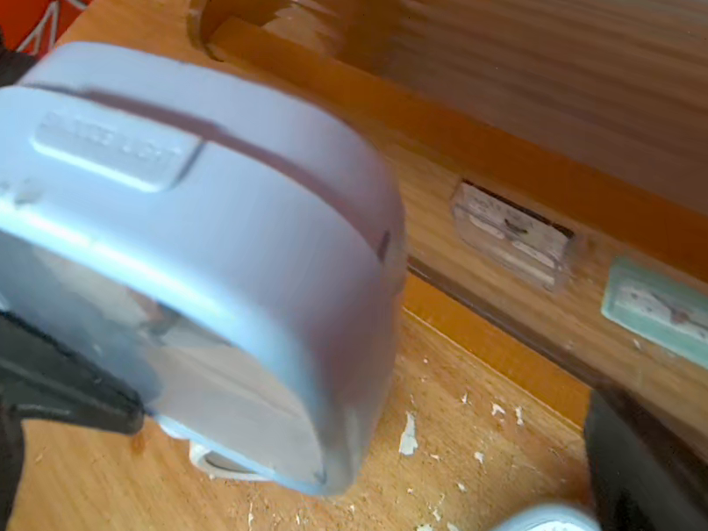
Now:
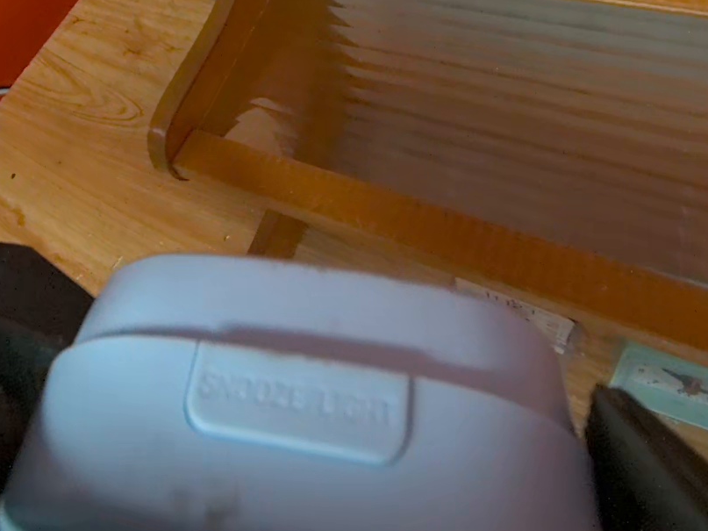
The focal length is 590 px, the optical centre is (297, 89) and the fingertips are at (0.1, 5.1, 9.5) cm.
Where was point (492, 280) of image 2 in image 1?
[498, 185]
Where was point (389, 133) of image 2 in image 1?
[439, 49]
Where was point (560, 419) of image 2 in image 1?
[349, 213]
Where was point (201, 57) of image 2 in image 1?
out of view
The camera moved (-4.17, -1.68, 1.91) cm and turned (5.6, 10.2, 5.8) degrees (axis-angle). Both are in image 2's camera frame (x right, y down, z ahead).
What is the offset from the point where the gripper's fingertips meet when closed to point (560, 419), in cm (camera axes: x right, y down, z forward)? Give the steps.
In image 1: (349, 213)
Lens distortion: small
With the camera's turn undone = (349, 213) rotated by (-5.6, -10.2, -5.8) degrees = (259, 274)
Parallax in x = 259 - 560 = -301 px
Pixels from centre = 259 - 297 = -38 px
Depth = (focal length × move right - pixels from centre × move ahead) / parallax = (590 × (-4.17) - (-38) × 1.91) / (-301) = (-2460.3 - (-72.58)) / (-301) = -2387.72 / (-301) = 7.9 cm
Right of the camera ≈ 3.6 cm
Down from the camera ≈ 4.1 cm
From the fingertips = (right, down, depth) - fingertips = (3.6, 4.1, 7.9) - (0.1, 5.1, 9.5) = (3.5, -1.0, -1.6) cm
Would closing now pinch that exact spot? maybe
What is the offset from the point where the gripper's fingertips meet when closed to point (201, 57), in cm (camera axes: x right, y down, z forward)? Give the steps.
In image 1: out of view, so can't triangulate
Depth ≈ 27.3 cm
Right of the camera = (x - centre x) × depth / focal length = (201 - 297) × 27.3 / 590 = -4.4 cm
Down from the camera = (y - centre y) × depth / focal length = (57 - 89) × 27.3 / 590 = -1.5 cm
From the fingertips = (right, down, depth) - fingertips = (-4.4, -1.5, 27.3) - (0.1, 5.1, 9.5) = (-4.5, -6.6, 17.8) cm
Would closing now pinch that exact spot? no
